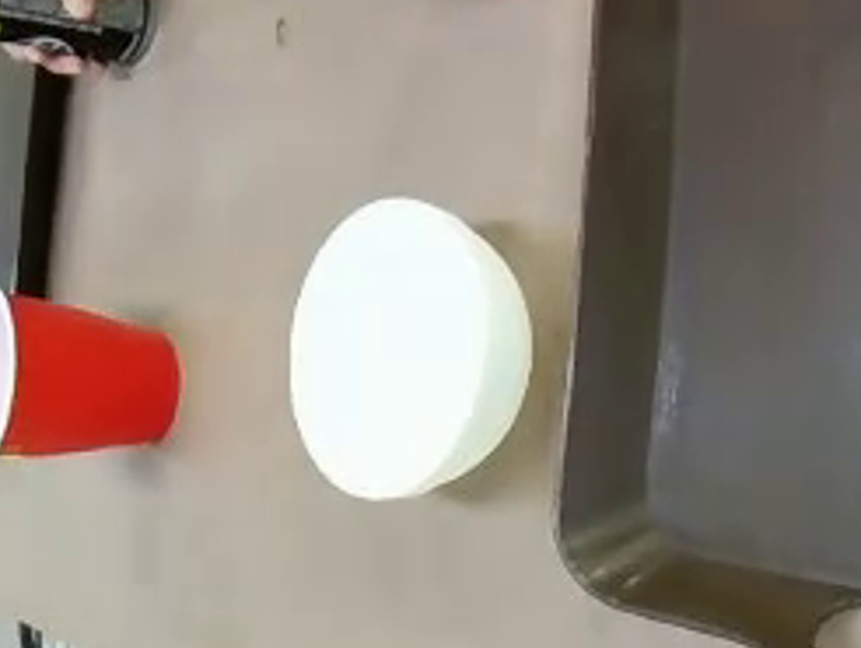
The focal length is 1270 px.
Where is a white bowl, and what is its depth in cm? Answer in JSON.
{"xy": [407, 352], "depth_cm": 45.6}
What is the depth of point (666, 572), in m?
0.401
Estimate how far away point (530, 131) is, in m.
0.465
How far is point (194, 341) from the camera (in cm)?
67.2
